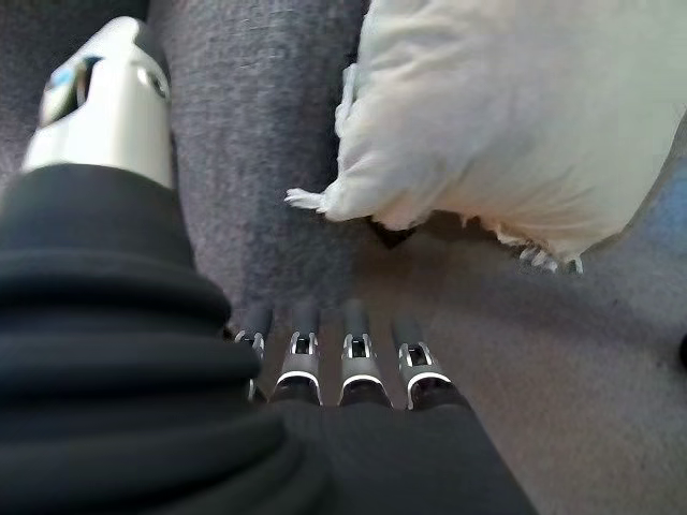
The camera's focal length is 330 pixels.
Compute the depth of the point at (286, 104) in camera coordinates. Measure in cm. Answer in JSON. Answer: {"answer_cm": 30.2}
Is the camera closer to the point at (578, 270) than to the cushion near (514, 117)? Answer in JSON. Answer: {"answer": false}
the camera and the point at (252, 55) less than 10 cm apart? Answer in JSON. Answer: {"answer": false}
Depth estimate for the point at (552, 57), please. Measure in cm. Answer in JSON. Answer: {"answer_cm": 23.7}
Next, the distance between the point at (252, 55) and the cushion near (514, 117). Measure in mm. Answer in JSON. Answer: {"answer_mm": 225}
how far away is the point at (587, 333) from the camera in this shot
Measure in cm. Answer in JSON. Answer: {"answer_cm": 43.5}
